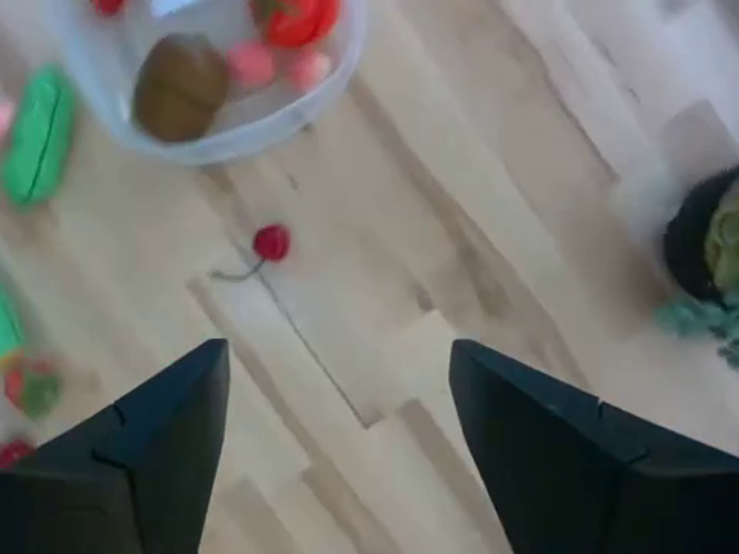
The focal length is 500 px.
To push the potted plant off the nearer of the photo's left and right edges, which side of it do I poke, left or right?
left
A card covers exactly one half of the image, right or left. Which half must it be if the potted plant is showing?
left
